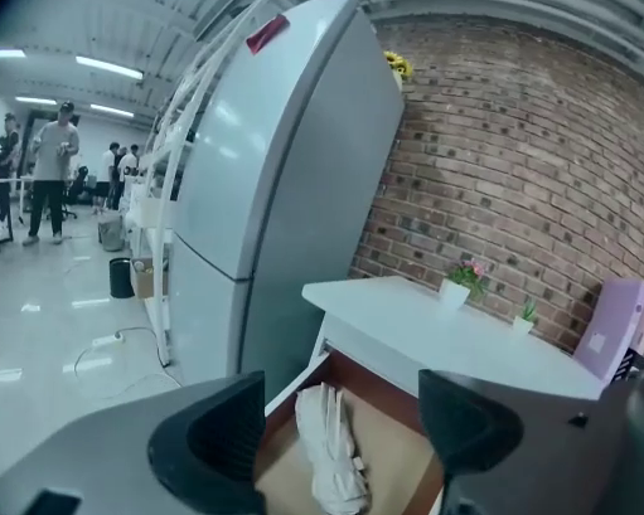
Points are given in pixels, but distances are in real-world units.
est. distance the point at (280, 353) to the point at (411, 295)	49 cm
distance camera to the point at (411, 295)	49 cm
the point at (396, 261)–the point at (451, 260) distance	24 cm
